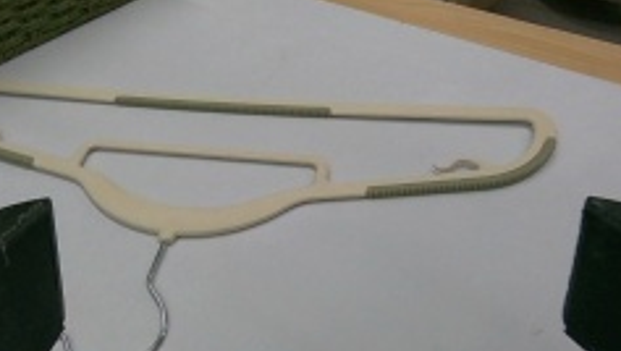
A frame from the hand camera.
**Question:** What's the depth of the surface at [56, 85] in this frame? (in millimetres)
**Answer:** 402

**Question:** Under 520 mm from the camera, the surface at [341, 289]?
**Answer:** yes

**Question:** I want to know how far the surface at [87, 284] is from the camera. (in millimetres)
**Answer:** 270

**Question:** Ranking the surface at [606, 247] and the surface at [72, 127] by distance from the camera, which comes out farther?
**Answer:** surface at [72, 127]

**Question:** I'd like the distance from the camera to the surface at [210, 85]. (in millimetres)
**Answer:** 403

